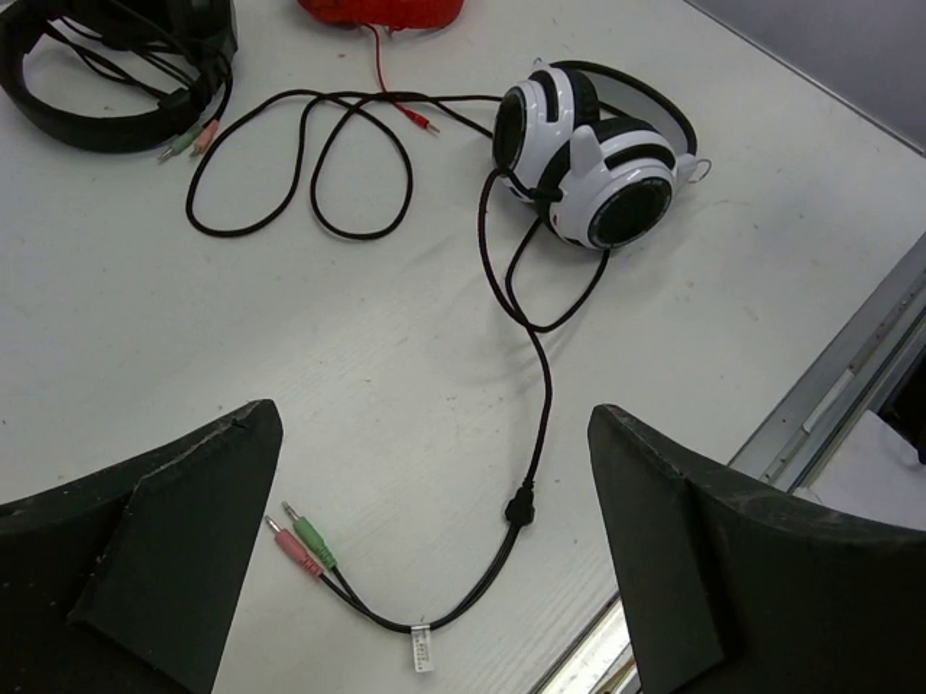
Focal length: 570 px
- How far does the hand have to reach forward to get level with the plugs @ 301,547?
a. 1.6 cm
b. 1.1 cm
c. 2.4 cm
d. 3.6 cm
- d. 3.6 cm
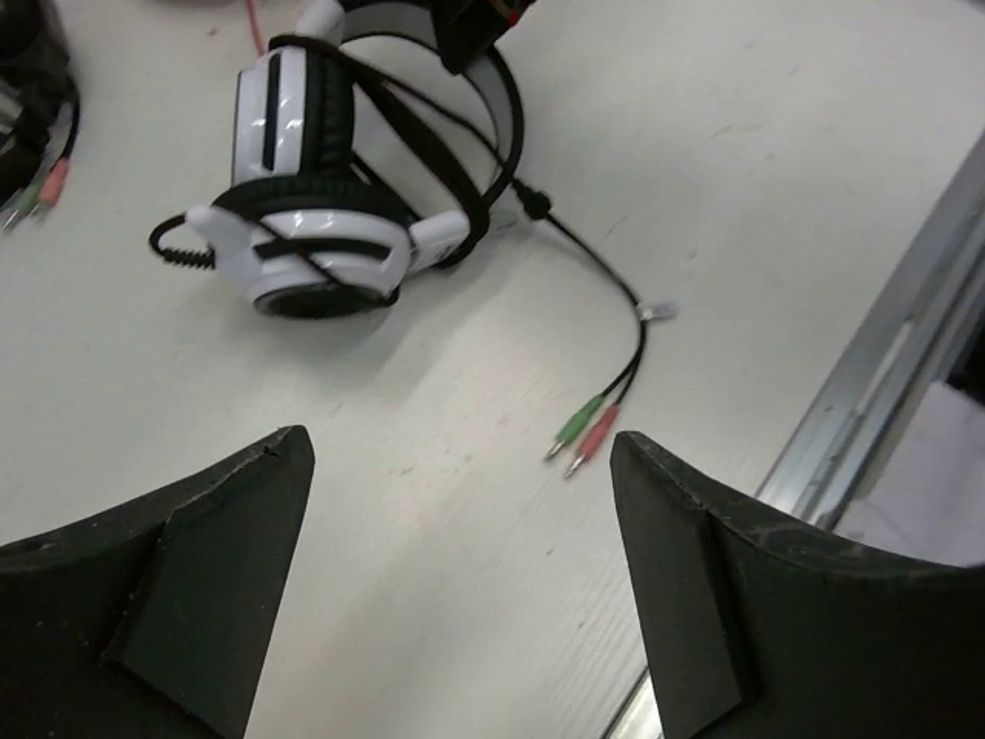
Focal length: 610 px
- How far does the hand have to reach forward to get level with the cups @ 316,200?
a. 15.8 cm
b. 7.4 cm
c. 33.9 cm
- a. 15.8 cm
